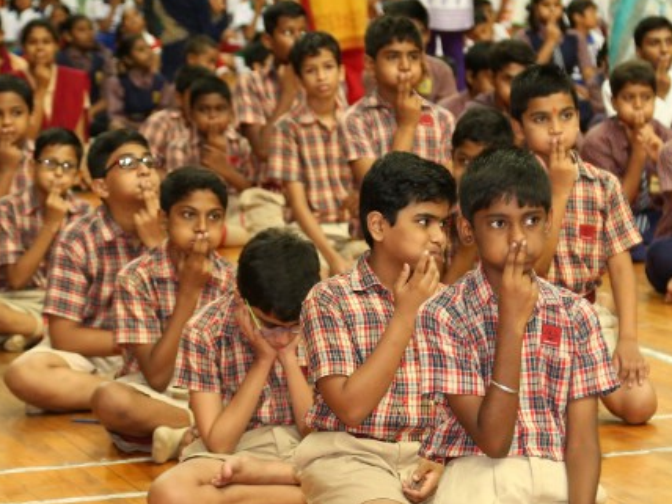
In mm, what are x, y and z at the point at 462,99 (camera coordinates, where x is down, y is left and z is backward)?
(-662, -549, -8976)

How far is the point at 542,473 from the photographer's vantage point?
394 centimetres

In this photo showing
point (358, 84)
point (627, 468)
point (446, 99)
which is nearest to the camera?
point (627, 468)

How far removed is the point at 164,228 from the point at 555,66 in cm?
130

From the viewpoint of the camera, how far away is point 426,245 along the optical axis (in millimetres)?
4413

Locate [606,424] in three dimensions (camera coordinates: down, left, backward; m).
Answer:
(0.49, -0.77, -5.84)

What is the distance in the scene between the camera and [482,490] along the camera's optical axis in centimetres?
395

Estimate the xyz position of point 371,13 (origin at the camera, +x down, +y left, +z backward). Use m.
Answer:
(-1.70, -0.25, -14.76)

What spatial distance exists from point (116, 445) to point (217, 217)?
31.0 inches

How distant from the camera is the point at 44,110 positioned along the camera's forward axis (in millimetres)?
10183

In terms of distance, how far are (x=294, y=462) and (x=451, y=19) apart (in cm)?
668

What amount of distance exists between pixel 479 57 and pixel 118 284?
3286mm

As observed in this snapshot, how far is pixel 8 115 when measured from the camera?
7755mm

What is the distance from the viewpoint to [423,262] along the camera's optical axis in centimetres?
423

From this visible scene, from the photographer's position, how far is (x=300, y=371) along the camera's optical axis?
496 cm

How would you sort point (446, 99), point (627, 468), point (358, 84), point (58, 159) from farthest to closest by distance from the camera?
point (358, 84) > point (446, 99) > point (58, 159) > point (627, 468)

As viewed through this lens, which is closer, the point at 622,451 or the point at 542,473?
the point at 542,473

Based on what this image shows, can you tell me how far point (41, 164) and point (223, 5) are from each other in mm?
5142

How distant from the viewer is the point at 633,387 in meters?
5.65

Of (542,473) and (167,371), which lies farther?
(167,371)

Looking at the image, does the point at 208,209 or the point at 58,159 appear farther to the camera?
the point at 58,159

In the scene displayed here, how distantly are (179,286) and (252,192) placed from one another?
3270 millimetres

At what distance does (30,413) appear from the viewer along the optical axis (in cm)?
626
